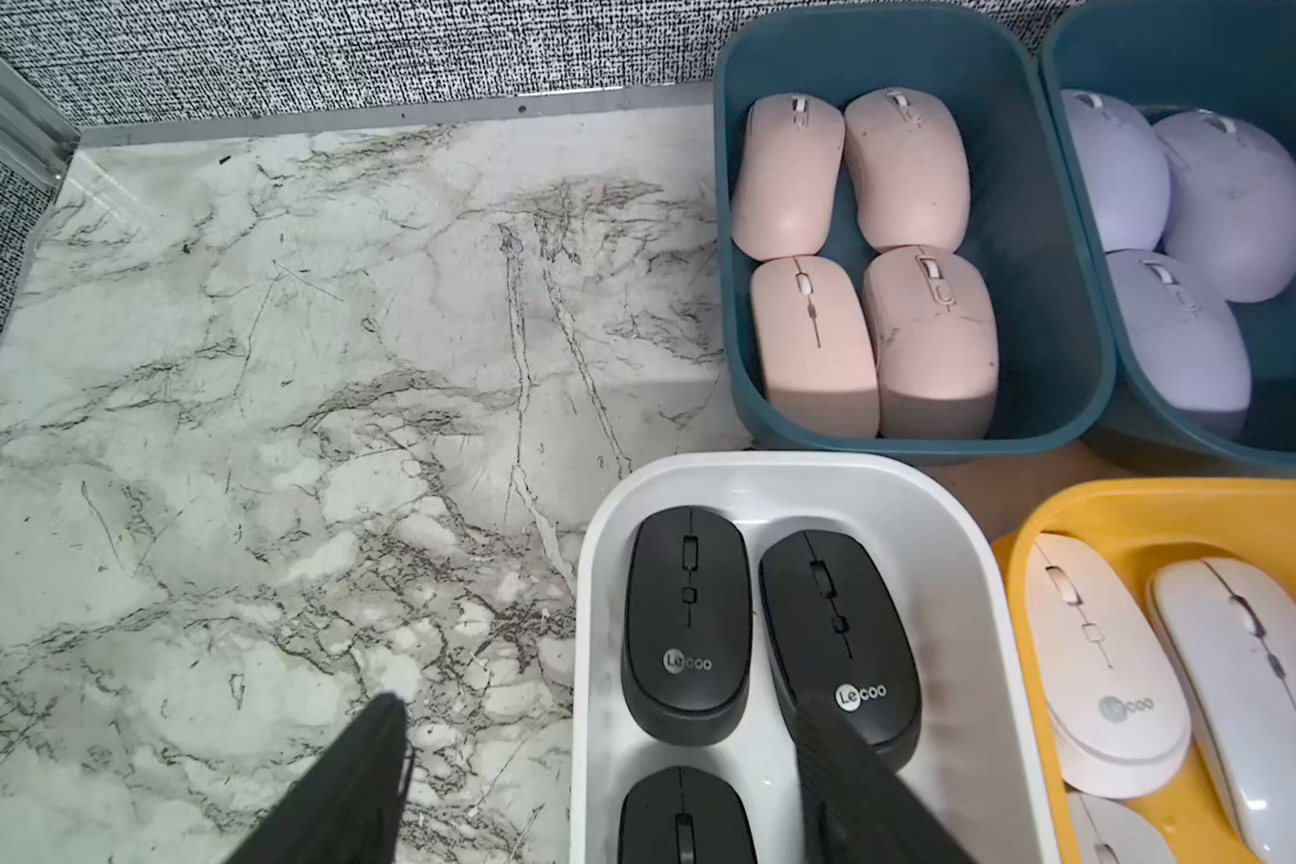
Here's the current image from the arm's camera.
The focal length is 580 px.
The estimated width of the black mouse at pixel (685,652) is 5.4 centimetres.
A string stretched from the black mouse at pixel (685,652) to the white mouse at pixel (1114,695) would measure 17.0 centimetres.
